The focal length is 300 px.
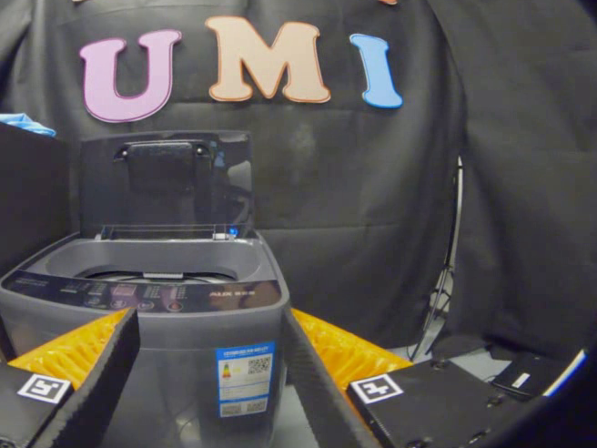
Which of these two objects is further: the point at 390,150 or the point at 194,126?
the point at 390,150

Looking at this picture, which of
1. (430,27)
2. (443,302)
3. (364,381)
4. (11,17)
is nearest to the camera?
(364,381)

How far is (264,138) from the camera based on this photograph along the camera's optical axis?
0.70 m

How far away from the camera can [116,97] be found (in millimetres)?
577

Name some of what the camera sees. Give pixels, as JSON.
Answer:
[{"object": "glossy dark lid", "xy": [166, 180]}]

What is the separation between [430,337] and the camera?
1214 millimetres

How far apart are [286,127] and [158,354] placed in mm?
651

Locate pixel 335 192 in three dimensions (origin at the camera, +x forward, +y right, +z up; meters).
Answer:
(0.789, 0.100, 0.093)

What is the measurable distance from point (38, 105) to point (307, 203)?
0.81 meters

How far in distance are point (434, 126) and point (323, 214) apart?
0.52 m

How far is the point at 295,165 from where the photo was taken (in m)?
0.74

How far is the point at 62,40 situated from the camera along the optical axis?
0.48 meters

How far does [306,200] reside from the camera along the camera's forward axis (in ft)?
2.52

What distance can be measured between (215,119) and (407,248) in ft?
2.32

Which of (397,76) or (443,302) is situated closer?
(397,76)

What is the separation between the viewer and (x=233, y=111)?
669mm

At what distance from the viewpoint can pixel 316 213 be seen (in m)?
0.79

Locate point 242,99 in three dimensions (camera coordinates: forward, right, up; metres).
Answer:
(0.669, -0.125, 0.351)
